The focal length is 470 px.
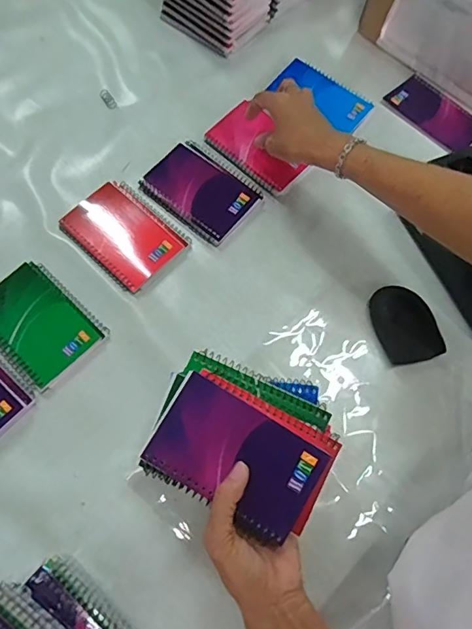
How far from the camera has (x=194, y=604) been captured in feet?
1.442

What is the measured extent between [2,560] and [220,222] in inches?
16.41

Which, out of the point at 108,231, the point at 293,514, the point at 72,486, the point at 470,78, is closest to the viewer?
the point at 293,514

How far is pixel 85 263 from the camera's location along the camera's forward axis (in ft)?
1.850

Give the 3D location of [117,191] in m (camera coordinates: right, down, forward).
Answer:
(-0.149, -0.154, 0.590)

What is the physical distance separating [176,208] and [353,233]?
0.222 meters

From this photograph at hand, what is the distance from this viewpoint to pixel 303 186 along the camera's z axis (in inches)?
23.44

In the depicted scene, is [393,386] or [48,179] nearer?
[393,386]

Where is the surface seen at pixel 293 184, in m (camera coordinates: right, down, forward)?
(0.073, -0.164, 0.595)

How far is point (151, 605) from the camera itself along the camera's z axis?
0.433 meters

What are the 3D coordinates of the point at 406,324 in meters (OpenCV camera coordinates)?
(0.188, 0.011, 0.518)

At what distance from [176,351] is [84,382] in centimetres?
10.3

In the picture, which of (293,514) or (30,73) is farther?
(30,73)

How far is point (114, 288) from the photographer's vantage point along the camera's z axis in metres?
0.551

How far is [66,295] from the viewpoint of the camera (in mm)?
541

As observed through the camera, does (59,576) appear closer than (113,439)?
Yes

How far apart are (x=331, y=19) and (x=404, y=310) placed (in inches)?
19.43

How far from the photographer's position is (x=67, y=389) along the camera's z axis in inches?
19.66

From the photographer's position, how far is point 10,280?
0.539 m

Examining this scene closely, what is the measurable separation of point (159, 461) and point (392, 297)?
31.0cm

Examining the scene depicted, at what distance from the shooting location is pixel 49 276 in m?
0.550

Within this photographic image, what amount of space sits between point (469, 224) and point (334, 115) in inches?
12.84

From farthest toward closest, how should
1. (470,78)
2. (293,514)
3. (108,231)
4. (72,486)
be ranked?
(470,78) > (108,231) > (72,486) > (293,514)
